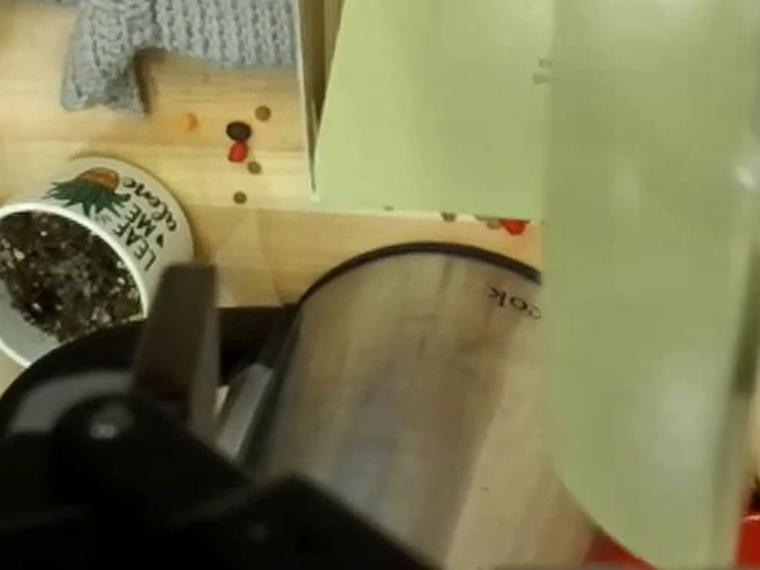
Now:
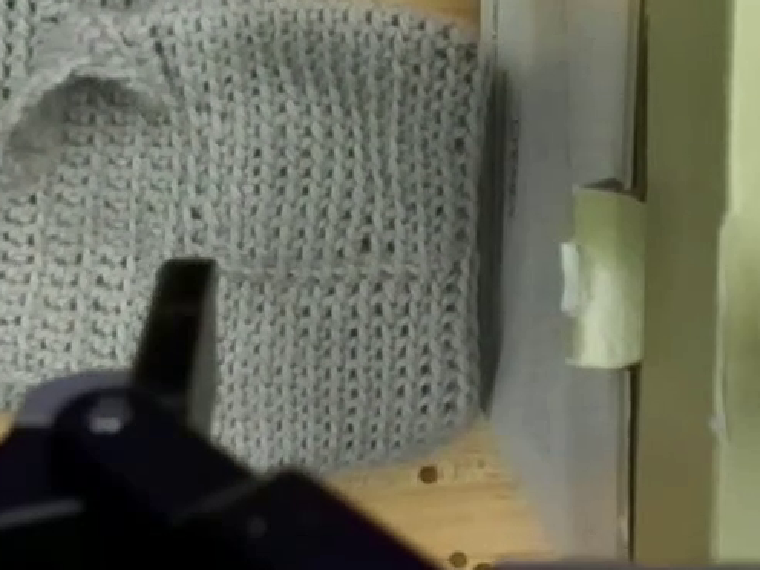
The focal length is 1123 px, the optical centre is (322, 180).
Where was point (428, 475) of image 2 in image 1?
hidden
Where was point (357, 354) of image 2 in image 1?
out of view
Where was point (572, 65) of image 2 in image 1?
out of view
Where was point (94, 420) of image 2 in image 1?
on the gripper
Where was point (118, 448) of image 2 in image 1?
on the gripper
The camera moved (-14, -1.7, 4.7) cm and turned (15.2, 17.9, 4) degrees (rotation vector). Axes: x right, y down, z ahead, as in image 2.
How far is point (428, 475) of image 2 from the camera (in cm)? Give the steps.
Match in image 1: hidden, so can't triangulate
Estimated depth ≈ 36.4 cm
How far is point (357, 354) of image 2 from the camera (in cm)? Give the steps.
Match in image 1: out of view, so can't triangulate
Estimated depth ≈ 32.3 cm
